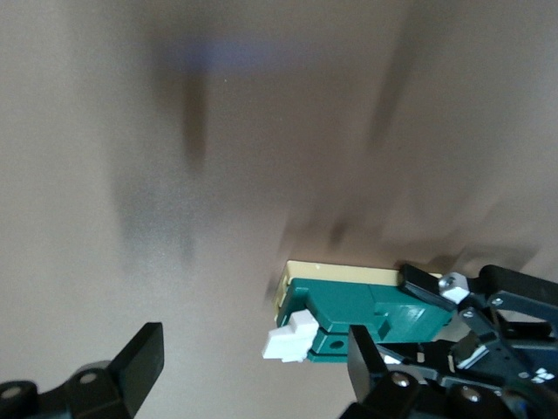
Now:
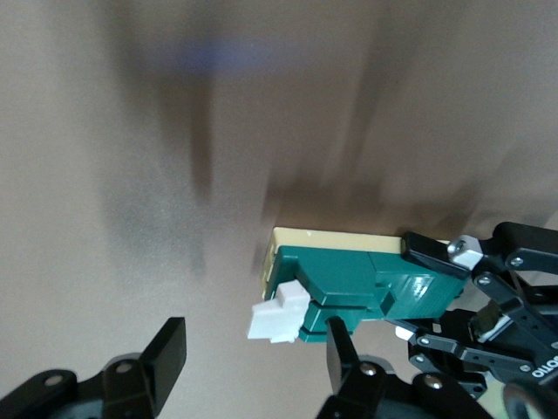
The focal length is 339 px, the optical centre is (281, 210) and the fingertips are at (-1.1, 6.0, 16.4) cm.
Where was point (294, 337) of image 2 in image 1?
[303, 358]
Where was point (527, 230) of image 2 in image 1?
[508, 274]
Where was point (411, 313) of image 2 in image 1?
[404, 338]
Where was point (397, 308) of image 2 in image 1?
[392, 333]
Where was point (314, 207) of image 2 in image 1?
[323, 244]
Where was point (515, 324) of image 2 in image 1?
[490, 354]
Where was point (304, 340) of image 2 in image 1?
[311, 361]
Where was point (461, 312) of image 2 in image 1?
[443, 342]
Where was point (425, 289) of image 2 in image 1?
[417, 318]
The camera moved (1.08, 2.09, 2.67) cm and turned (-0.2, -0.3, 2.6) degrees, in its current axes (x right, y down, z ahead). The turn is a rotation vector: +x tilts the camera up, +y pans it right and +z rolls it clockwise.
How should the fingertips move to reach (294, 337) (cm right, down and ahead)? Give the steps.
Match in image 1: (303, 358)
Lens distortion: small
Corrected for the turn = (303, 358) rotated by (0.2, 0.3, -2.6) degrees = (311, 355)
Parallax in y = 355 - 337 = 18 px
Pixels from centre = 355 - 210 = 145 px
Depth = (focal length × move down - pixels from centre × move ahead) / parallax = (339 × 2.09 - 145 × 2.67) / 18 = (708.51 - 387.15) / 18 = 321.36 / 18 = 17.9 cm
Right of the camera = (x - centre x) × depth / focal length = (294 - 281) × 17.9 / 339 = 0.7 cm
Down from the camera = (y - centre y) × depth / focal length = (337 - 210) × 17.9 / 339 = 6.7 cm
From the fingertips = (right, down, depth) - fingertips = (0.7, 6.7, 17.9) - (-1.1, 6.0, 16.4) = (1.8, 0.7, 1.5) cm
Between the fingers? maybe
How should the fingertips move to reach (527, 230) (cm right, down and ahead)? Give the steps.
Match in image 1: (508, 274)
Lens distortion: small
Corrected for the turn = (508, 274) rotated by (0.2, 0.3, -2.6) degrees = (513, 263)
Parallax in y = 263 - 230 = 33 px
Pixels from centre = 263 - 210 = 53 px
Depth = (focal length × move down - pixels from centre × move ahead) / parallax = (339 × 2.09 - 53 × 2.67) / 33 = (708.51 - 141.51) / 33 = 567 / 33 = 17.2 cm
Right of the camera ≈ 12.7 cm
Down from the camera ≈ 1.0 cm
From the fingertips = (right, down, depth) - fingertips = (12.7, 1.0, 17.2) - (-1.1, 6.0, 16.4) = (13.8, -5.0, 0.8) cm
Between the fingers? no
